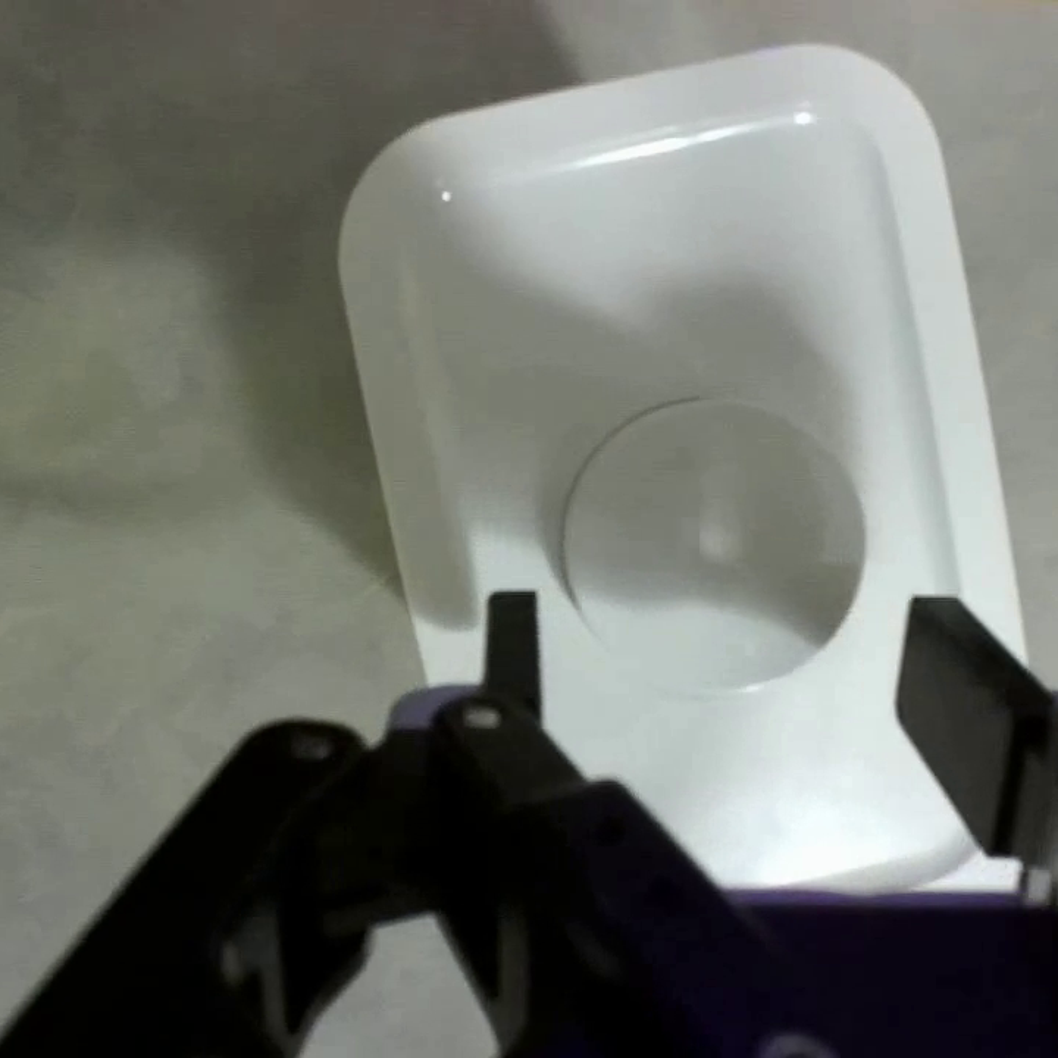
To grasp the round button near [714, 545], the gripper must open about 5.2 centimeters.
